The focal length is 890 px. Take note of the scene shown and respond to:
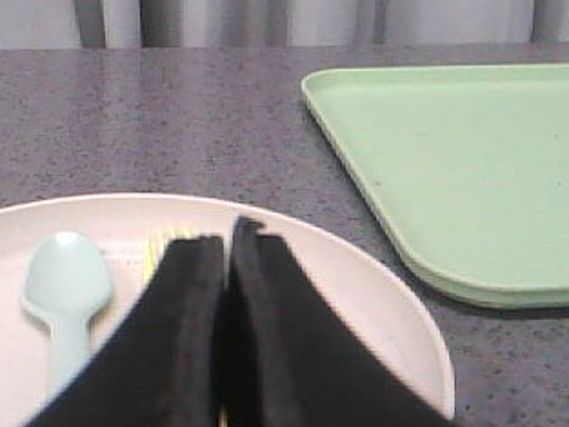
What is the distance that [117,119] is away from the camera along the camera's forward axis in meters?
0.517

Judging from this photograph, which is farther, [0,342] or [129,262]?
[129,262]

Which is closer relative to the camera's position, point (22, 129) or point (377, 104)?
point (22, 129)

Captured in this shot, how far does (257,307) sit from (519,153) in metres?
0.412

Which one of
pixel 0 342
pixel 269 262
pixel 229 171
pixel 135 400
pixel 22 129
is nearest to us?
pixel 135 400

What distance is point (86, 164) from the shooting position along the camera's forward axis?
18.00 inches

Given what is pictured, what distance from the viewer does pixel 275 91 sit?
1.878 ft

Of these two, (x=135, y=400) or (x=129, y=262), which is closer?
(x=135, y=400)

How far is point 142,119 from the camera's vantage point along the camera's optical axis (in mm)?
519

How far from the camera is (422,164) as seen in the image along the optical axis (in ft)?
1.543

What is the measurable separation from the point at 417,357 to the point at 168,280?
7.63 inches

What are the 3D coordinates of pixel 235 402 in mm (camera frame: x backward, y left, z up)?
(-110, 6, -22)

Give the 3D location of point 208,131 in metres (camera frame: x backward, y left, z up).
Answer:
(-0.506, 0.043, 0.046)

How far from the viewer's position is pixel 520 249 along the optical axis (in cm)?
39.3

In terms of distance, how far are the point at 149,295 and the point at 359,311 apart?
0.731ft

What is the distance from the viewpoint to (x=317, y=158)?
0.475 meters

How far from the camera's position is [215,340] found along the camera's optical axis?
0.334ft

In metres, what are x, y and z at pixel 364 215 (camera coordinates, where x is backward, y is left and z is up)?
(-0.419, -0.037, -0.001)

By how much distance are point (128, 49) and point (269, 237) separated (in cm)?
55.1

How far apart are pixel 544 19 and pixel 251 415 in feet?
2.255

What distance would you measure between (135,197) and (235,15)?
344mm

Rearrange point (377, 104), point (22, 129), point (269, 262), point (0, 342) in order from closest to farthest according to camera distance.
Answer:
point (269, 262) → point (0, 342) → point (22, 129) → point (377, 104)

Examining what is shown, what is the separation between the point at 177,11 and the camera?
2.161 feet
